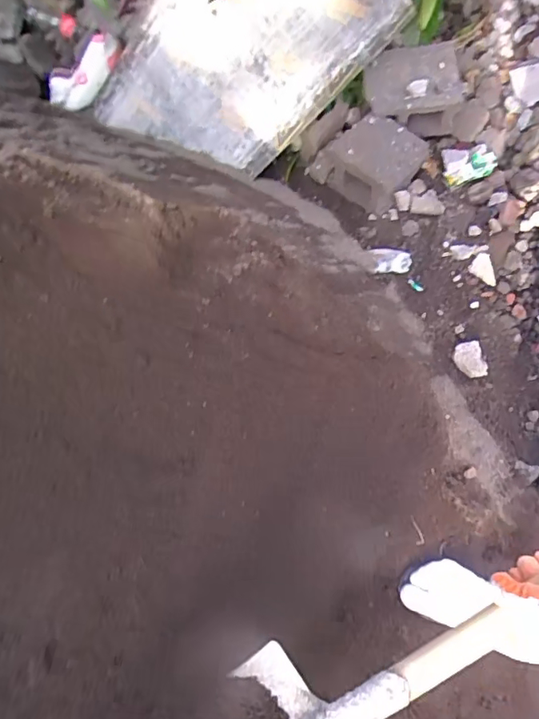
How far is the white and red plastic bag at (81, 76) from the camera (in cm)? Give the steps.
Opposite edges: (50, 103), (117, 43)
True size ~ 23.0 cm
Apparent size = sqrt((117 - 50)**2 + (103 - 43)**2) = 90 px
Focal length ~ 510 px
Distance from the camera = focal length * true size / apparent size = 510 * 23.0 / 90 = 130.3 cm
